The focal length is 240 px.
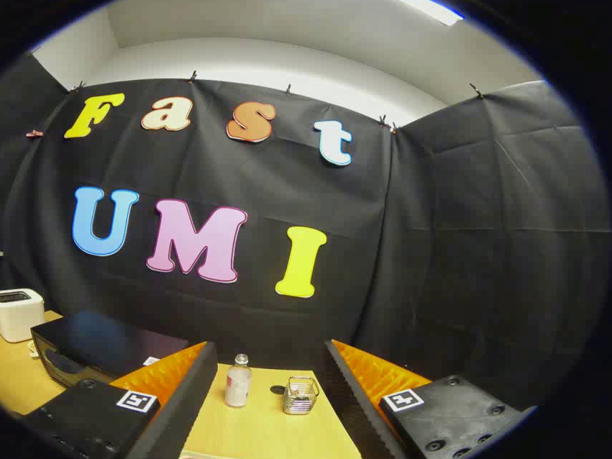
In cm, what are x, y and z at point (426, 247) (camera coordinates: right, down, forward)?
(47.2, 6.7, 83.6)

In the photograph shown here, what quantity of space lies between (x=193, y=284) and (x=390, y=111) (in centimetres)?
141.6

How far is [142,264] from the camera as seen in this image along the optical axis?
72.7cm

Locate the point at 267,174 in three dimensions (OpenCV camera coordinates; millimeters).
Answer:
(-147, -252, 902)

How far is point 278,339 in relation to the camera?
86.3 cm

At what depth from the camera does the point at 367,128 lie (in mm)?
1068

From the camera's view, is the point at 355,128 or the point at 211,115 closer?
the point at 211,115

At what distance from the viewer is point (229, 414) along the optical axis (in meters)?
0.379

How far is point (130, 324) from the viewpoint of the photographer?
678 millimetres

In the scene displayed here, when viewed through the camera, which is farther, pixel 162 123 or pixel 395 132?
pixel 395 132

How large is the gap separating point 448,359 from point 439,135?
97.6 centimetres

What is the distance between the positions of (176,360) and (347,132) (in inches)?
45.05

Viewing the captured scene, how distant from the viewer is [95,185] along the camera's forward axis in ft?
2.206

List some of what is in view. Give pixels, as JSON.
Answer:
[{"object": "worktop", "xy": [263, 433]}]

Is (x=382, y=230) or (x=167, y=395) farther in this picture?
(x=382, y=230)

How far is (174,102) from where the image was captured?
79.5cm

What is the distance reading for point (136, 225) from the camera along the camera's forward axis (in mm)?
731

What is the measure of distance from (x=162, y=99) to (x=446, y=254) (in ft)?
4.571
